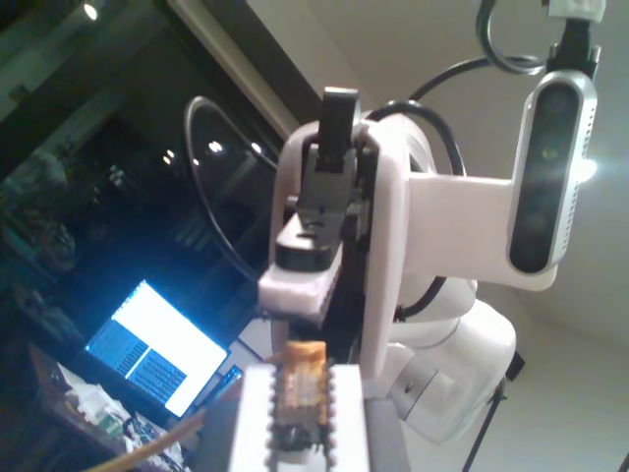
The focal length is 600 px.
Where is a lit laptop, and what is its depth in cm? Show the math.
Pixel: (156, 355)
Edges: (113, 315), (205, 385)
Size in pixels = sqrt((205 - 113)**2 + (385 - 315)**2) = 116 px
Physical size ~ 39.4 cm
Distance from the camera = focal length * physical size / size in pixels = 600 * 39.4 / 116 = 203.8 cm
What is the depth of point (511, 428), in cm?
281.3
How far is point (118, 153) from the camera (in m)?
2.994
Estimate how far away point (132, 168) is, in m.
3.027
